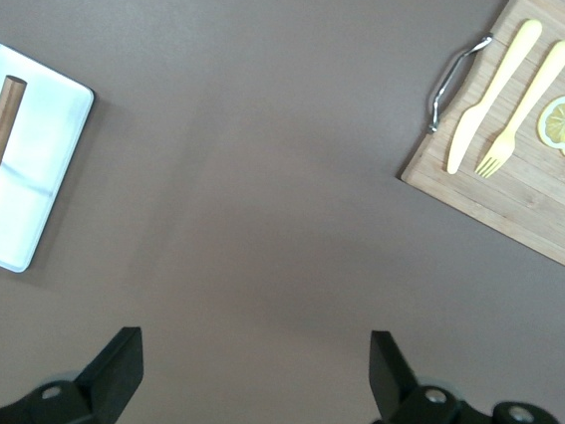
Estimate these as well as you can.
What distance separates the cutting board at 537,186 from the camera? (Unit: metres) Number only.
0.451
Find the distance between pixel 18,26 and the camera. (Unit: metres) Number only.
0.376
Need the closer of pixel 315,78 and pixel 556,316 to the camera.
pixel 315,78
What's the range from the camera to pixel 290,234? (Unit: metres) Number only.
0.468
Looking at this photo, what's the depth of pixel 519,222? (Unit: metres) Number only.
0.468
What's the z-distance of pixel 158,354 from the camera? (Unit: metres) Number only.
0.514
